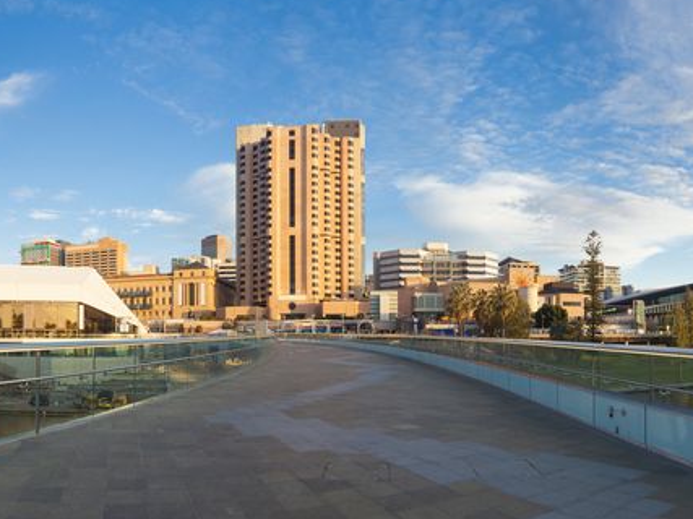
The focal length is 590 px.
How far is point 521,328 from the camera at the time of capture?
2880 inches

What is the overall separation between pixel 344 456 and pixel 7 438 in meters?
4.45

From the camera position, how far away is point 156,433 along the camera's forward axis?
29.0ft

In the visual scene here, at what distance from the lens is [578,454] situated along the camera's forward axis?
23.9ft

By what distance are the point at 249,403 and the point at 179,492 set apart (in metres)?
6.35

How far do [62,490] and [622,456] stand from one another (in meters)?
6.31

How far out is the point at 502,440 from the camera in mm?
8242

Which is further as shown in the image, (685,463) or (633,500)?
(685,463)

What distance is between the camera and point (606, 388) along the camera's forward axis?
8.92m

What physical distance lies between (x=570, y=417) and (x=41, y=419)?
27.2 ft

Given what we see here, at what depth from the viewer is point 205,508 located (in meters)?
5.47

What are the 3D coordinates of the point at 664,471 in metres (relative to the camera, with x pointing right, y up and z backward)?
(3.61, -2.41, -6.38)

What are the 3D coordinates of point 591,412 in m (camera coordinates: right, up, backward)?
(3.97, -2.49, -9.21)

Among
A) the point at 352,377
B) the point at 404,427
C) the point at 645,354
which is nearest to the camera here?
the point at 645,354

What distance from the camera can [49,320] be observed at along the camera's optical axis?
7923 centimetres

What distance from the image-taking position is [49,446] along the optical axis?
25.6 feet

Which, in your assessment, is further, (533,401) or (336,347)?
(336,347)

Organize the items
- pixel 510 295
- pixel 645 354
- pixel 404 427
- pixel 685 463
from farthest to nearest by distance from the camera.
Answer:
pixel 510 295, pixel 404 427, pixel 645 354, pixel 685 463

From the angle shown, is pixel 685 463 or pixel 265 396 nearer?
pixel 685 463

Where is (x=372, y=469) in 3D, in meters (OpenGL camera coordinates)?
(0.31, -2.41, -6.72)

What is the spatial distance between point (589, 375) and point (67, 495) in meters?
7.65

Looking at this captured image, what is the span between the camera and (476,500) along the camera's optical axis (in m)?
5.59

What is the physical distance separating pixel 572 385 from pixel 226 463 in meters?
6.22
